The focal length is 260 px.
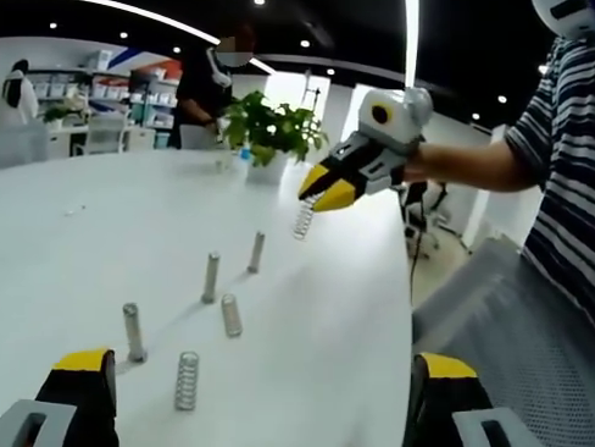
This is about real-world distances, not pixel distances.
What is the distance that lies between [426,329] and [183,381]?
1.063 feet

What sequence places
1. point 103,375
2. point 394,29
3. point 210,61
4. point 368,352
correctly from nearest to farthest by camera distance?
point 103,375
point 368,352
point 210,61
point 394,29

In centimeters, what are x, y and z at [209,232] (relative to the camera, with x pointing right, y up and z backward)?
(-15.1, -1.5, -42.4)

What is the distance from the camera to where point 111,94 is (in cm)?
331.9

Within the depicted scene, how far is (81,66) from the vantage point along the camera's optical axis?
8.669 ft

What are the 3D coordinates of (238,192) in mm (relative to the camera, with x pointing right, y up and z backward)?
(-166, 89, -714)

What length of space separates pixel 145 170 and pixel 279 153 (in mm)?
461

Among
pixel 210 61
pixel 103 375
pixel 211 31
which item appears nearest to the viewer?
pixel 103 375

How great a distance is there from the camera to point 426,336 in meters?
0.316

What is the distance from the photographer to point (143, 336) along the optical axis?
186 mm

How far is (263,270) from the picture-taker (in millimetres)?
356

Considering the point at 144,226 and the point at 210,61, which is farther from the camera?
the point at 210,61

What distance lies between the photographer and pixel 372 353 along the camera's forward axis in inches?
9.74

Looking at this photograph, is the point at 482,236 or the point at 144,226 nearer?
the point at 144,226

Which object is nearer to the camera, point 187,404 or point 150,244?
point 187,404

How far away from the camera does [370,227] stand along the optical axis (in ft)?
2.329

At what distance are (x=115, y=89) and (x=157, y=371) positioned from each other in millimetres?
5162

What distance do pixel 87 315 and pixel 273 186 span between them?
0.758 m

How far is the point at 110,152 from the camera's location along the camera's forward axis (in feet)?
7.259

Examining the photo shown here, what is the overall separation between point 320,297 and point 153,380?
0.228 meters

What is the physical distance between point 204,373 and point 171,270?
0.515 feet

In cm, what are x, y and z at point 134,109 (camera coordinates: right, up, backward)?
(-239.8, 177.8, -306.5)

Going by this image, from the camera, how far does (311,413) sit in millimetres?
164
